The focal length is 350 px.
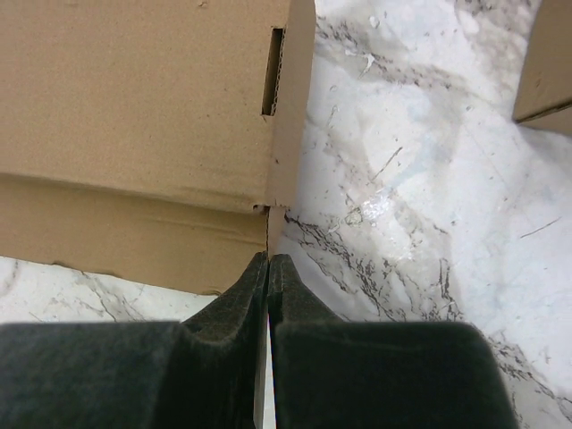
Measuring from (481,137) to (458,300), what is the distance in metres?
0.085

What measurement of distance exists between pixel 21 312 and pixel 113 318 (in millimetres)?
60

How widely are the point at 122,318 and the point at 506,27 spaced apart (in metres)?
0.258

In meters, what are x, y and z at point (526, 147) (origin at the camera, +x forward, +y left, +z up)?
(0.176, -0.121, 0.034)

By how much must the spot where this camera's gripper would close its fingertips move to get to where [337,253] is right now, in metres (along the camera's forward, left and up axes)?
(0.039, -0.033, -0.002)

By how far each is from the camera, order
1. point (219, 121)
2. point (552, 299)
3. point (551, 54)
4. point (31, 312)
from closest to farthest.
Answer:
point (219, 121) → point (551, 54) → point (552, 299) → point (31, 312)

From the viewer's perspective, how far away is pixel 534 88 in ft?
0.524

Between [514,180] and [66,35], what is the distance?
20.8cm

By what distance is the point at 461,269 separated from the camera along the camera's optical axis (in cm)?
18.3

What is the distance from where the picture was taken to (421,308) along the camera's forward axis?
0.186m

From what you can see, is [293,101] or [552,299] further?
[552,299]

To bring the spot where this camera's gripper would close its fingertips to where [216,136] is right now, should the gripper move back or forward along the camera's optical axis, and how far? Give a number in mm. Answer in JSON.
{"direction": "back", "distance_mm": 31}

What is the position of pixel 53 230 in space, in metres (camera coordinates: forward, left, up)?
(0.196, 0.132, -0.008)

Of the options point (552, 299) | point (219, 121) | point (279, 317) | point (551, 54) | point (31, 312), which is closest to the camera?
point (279, 317)

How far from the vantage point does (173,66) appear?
0.391ft

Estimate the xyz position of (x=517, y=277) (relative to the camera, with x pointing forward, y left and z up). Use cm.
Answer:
(18.0, -11.9, -3.2)

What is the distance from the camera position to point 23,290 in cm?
20.8

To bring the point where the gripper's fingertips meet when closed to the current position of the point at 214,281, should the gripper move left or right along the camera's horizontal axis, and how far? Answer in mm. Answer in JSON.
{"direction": "left", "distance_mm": 31}

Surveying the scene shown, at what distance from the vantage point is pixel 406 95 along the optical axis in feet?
0.591

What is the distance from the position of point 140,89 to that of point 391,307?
6.13 inches

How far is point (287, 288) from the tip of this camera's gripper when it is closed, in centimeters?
4.8

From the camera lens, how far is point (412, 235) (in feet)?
0.604

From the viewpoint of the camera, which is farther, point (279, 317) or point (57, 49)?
point (57, 49)

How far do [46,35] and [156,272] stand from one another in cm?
11.5

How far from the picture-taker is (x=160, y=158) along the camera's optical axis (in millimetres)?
122

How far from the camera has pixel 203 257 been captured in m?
0.180

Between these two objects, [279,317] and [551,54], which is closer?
[279,317]
